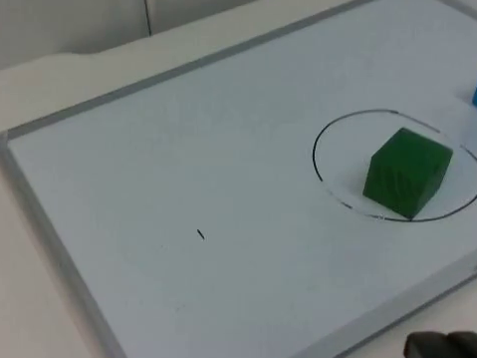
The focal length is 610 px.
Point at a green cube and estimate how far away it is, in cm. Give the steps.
Pixel: (407, 168)
Opposite edges: (387, 208), (423, 137)
Size in the image = sqrt((423 - 387)^2 + (208 - 137)^2) = 80 px
Actual size ≈ 6.7 cm
Distance from the camera = focal length * actual size / size in the image = 610 * 6.7 / 80 = 51.1 cm
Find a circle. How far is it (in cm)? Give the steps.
Pixel: (346, 145)
Opposite edges: (317, 136), (472, 202)
Size in the image = sqrt((472 - 317)^2 + (202 - 136)^2) = 168 px
Actual size ≈ 15.5 cm
Distance from the camera = focal length * actual size / size in the image = 610 * 15.5 / 168 = 56.3 cm
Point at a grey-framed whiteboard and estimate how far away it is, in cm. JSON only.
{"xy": [191, 196], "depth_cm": 55.9}
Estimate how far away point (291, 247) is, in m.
0.510
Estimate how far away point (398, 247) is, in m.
0.505
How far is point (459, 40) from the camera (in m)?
0.717
